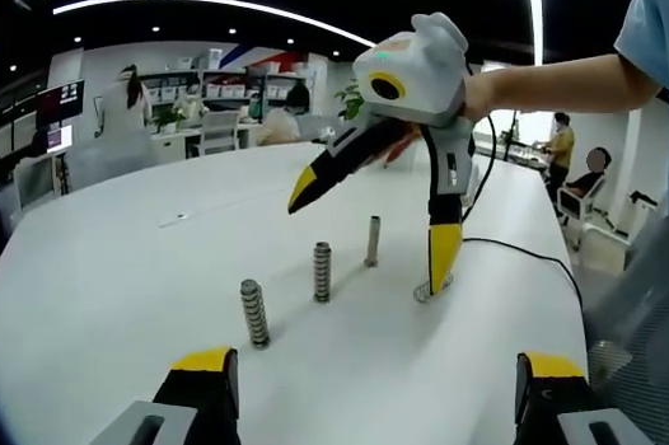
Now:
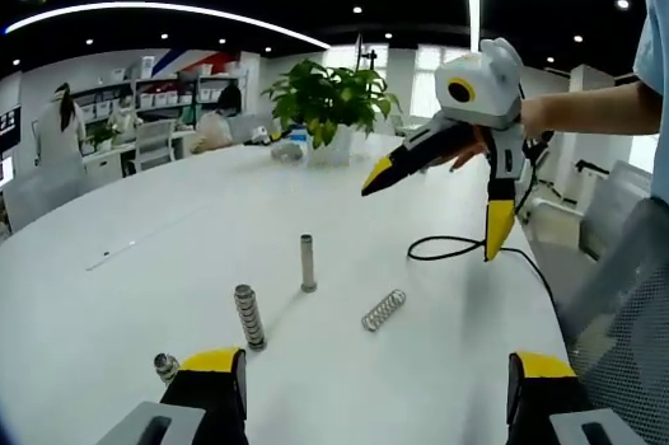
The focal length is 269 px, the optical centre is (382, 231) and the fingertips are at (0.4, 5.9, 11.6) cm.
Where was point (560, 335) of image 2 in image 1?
[583, 342]
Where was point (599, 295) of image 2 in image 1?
[621, 304]
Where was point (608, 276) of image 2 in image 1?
[630, 286]
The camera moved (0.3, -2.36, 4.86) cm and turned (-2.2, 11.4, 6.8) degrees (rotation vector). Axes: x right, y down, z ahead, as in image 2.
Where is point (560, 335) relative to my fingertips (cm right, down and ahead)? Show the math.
Same point in image 1: (583, 342)
Lens distortion: too large to triangulate
Depth by eye ≈ 21.5 cm
Right of the camera ≈ 18.2 cm
Down from the camera ≈ 10.6 cm
From the fingertips = (right, down, depth) - fingertips = (18.2, 10.6, 21.5) - (0.4, 5.9, 11.6) = (17.8, 4.7, 9.9) cm
Between the fingers? no
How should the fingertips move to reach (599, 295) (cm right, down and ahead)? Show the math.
Same point in image 1: (621, 304)
Lens distortion: too large to triangulate
Depth by eye ≈ 20.3 cm
Right of the camera ≈ 22.4 cm
Down from the camera ≈ 6.6 cm
From the fingertips = (right, down, depth) - fingertips = (22.4, 6.6, 20.3) - (0.4, 5.9, 11.6) = (22.0, 0.7, 8.7) cm
Between the fingers? no
